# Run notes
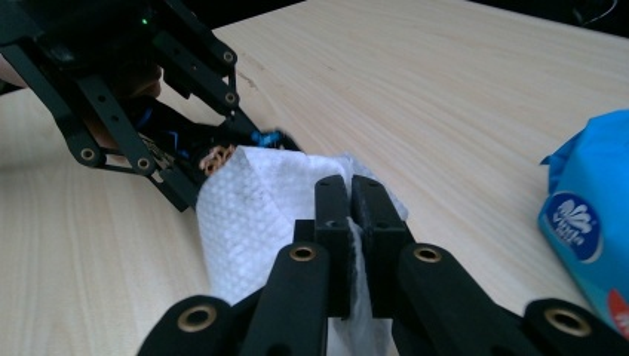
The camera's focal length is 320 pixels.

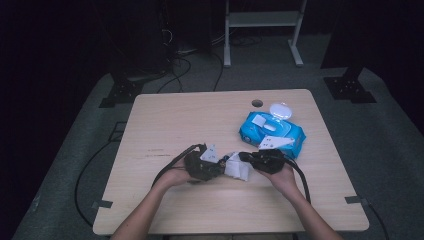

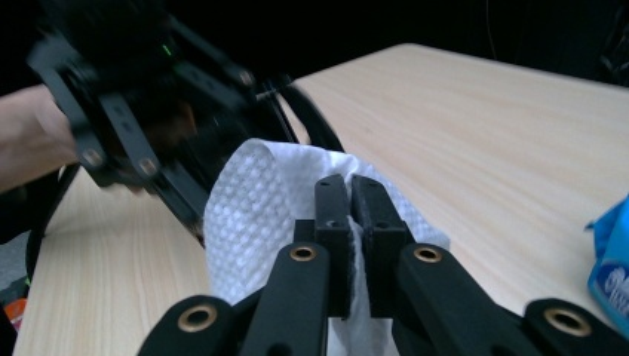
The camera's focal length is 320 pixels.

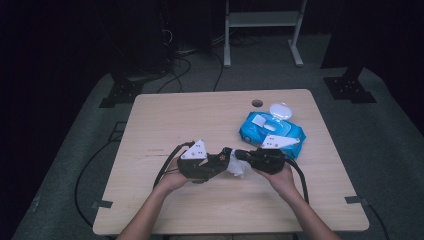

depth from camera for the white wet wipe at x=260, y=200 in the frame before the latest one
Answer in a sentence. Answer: Seen from the camera, the white wet wipe at x=260, y=200 in the frame before the latest one lies at a depth of 10.9cm.
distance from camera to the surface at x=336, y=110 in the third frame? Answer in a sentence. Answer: Looking through the camera, the surface at x=336, y=110 in the third frame is about 42.9cm away.
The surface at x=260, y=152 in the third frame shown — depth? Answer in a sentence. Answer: As far as I can tell, the surface at x=260, y=152 in the third frame shown is 11.0cm from the camera.
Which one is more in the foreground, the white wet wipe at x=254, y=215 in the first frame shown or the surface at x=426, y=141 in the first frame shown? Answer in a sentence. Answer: In the comparison between the white wet wipe at x=254, y=215 in the first frame shown and the surface at x=426, y=141 in the first frame shown, the closer to the camera is the white wet wipe at x=254, y=215 in the first frame shown.
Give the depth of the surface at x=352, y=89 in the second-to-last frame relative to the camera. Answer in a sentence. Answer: As far as I can tell, the surface at x=352, y=89 in the second-to-last frame is 48.0cm from the camera.
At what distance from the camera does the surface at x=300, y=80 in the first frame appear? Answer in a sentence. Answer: The surface at x=300, y=80 in the first frame has a depth from the camera of 33.6cm.
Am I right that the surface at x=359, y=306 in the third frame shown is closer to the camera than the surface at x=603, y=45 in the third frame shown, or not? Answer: Yes.
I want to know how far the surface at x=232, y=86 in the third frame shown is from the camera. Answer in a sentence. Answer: The surface at x=232, y=86 in the third frame shown appears at a camera distance of 17.4cm.
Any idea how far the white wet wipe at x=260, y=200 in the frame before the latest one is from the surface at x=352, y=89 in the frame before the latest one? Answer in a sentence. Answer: The real-world distance between the white wet wipe at x=260, y=200 in the frame before the latest one and the surface at x=352, y=89 in the frame before the latest one is approximately 40.3cm.
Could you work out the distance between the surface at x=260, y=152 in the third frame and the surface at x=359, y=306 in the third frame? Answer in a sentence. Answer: Going straight from the surface at x=260, y=152 in the third frame to the surface at x=359, y=306 in the third frame covers 5.9cm.
